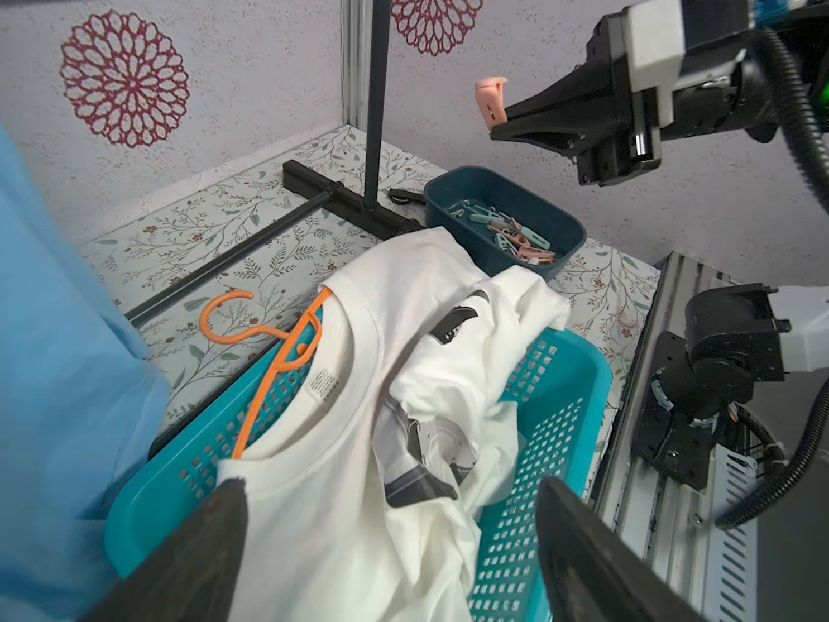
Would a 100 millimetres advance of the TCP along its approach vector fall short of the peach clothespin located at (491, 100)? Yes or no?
yes
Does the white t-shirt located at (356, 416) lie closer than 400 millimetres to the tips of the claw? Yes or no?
yes
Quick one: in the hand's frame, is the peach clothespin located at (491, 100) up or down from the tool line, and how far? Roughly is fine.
up by 78 millimetres
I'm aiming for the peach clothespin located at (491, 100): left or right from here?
right
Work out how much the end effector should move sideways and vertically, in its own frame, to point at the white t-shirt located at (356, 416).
left by 33 millimetres / down by 122 millimetres
